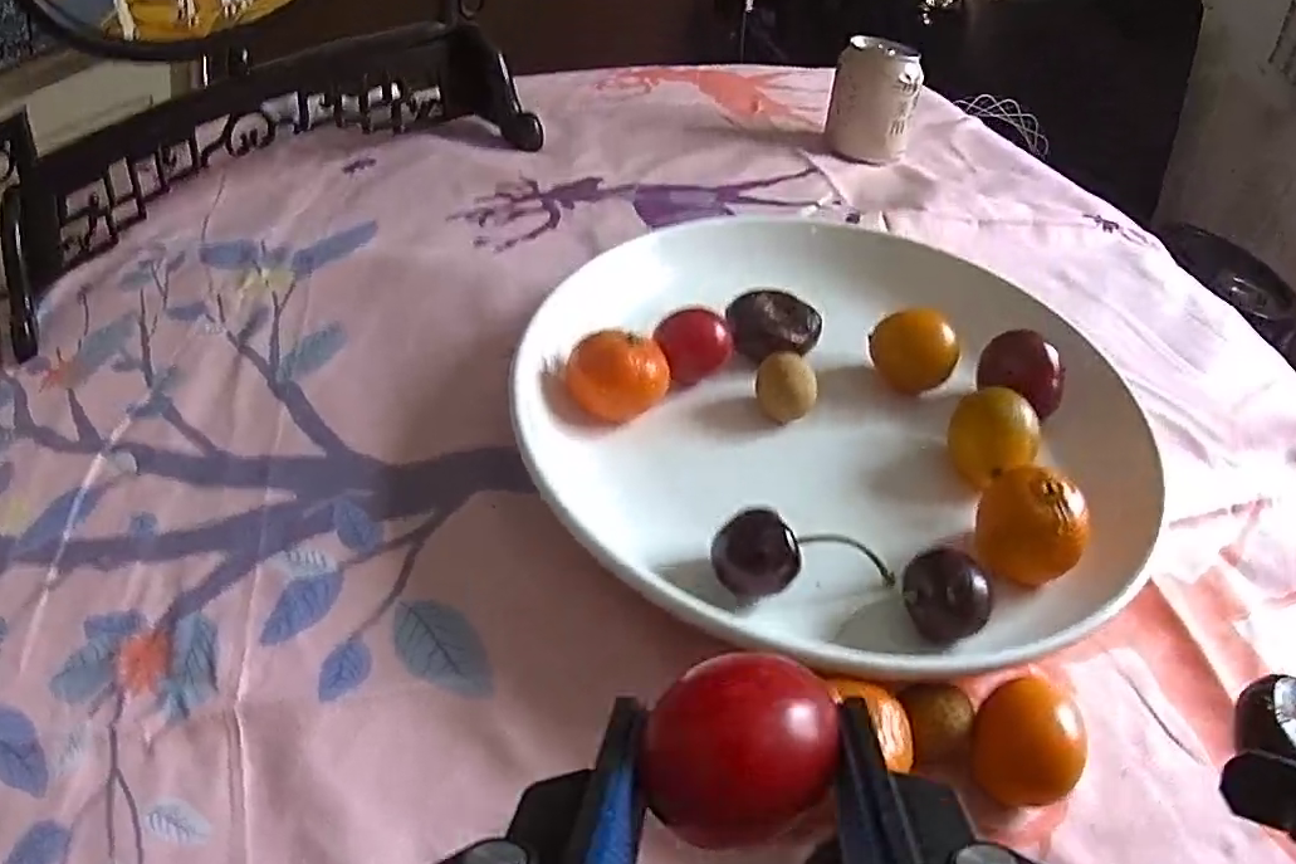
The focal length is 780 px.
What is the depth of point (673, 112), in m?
0.567
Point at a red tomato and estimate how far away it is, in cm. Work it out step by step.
Position in the image: (744, 764)
Endpoints: (642, 750), (839, 750)
Span in pixels = 839 − 642 = 197 px
Physical span ≈ 2.9 cm
Distance = focal length × physical span / span in pixels = 780 × 2.9 / 197 = 11.5 cm
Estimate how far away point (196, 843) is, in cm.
16.9
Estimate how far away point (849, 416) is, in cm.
31.4
